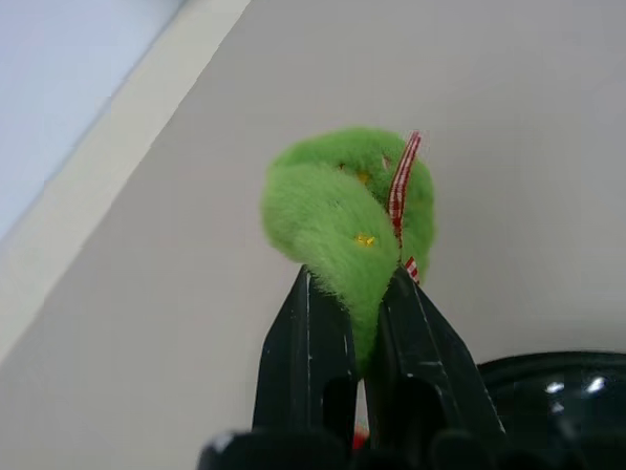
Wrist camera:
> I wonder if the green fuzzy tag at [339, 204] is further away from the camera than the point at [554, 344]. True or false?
False
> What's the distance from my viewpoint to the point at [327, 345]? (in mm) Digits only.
65
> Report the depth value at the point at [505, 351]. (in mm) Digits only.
164
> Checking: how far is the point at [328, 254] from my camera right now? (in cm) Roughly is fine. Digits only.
7
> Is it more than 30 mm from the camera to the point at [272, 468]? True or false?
True
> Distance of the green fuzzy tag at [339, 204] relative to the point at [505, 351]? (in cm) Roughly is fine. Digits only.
12
